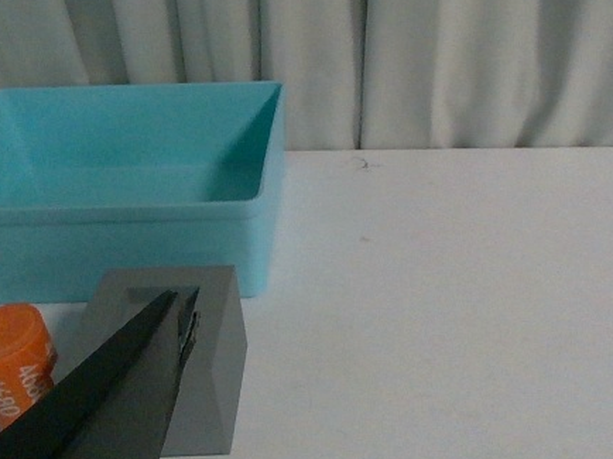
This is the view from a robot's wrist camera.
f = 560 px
My fingers vs the orange cylinder: how far apart, left to right? (Unit: cm)

It's 21 cm left.

How much further along its pointing direction must the tool tip go to reach the level of the orange cylinder? (Unit: cm)

It's 15 cm.

